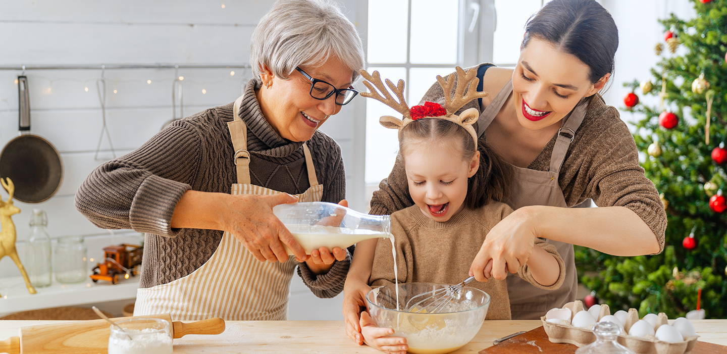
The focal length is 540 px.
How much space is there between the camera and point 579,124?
151 cm

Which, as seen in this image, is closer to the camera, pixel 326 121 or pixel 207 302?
pixel 207 302

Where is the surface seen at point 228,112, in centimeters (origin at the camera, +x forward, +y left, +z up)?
(153, 38, 18)

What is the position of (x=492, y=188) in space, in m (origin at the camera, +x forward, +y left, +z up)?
(1.55, -0.37, -0.03)

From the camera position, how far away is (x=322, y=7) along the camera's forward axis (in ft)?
4.78

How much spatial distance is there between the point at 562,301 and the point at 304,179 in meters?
0.86

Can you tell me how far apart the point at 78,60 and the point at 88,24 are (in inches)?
6.7

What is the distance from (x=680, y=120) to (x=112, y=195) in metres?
2.53

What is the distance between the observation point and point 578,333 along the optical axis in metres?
1.14

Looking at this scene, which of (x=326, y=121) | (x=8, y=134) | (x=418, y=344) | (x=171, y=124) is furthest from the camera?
(x=326, y=121)

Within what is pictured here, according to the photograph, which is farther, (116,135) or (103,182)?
(116,135)

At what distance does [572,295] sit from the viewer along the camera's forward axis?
5.65ft

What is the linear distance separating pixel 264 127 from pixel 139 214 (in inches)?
17.0

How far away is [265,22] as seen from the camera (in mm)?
1439

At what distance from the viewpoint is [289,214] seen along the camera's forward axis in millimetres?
1221

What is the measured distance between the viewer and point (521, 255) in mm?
1210

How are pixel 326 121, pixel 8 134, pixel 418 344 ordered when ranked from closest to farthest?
pixel 418 344 < pixel 8 134 < pixel 326 121

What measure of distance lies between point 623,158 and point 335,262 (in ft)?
2.71

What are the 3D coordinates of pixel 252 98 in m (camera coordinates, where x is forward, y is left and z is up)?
(1.51, 0.31, 0.22)

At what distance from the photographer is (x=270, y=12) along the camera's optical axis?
1449 millimetres

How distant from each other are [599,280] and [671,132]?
2.89ft

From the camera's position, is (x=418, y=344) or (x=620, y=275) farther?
(x=620, y=275)

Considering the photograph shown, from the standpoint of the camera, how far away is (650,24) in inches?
131
